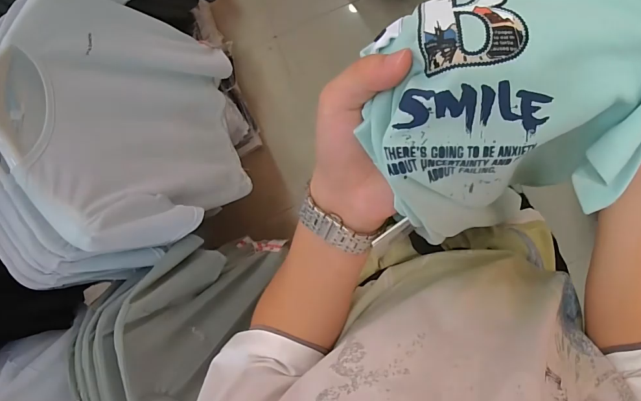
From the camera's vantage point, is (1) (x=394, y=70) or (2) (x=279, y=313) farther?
(2) (x=279, y=313)

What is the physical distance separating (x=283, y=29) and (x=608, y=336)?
4.745 feet

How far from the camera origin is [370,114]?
20.7cm

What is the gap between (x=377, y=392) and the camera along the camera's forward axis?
231mm

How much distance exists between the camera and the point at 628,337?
0.259 m

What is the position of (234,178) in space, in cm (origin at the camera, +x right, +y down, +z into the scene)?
(-20.5, -5.3, 92.5)

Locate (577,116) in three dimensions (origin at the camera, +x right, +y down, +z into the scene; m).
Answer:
(0.130, -0.048, 0.173)

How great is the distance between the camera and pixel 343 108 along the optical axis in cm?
21.2

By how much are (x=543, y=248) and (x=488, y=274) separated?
19.2 centimetres

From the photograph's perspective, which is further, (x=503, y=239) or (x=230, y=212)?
(x=230, y=212)

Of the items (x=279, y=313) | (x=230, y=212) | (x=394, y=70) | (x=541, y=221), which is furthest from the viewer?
(x=230, y=212)

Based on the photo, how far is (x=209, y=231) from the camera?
6.980ft

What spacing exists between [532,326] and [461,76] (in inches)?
8.90

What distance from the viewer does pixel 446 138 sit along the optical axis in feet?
0.607

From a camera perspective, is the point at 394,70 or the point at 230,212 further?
the point at 230,212

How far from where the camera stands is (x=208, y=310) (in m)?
0.637

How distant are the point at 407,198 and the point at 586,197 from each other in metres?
0.130

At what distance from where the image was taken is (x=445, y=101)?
0.567 ft

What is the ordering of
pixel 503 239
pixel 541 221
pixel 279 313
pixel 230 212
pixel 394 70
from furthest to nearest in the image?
1. pixel 230 212
2. pixel 541 221
3. pixel 503 239
4. pixel 279 313
5. pixel 394 70

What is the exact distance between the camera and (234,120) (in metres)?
1.289

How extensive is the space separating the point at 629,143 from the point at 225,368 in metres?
0.357

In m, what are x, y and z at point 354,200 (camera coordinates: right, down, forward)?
(0.021, 0.000, 0.250)

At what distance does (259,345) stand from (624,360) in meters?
0.334
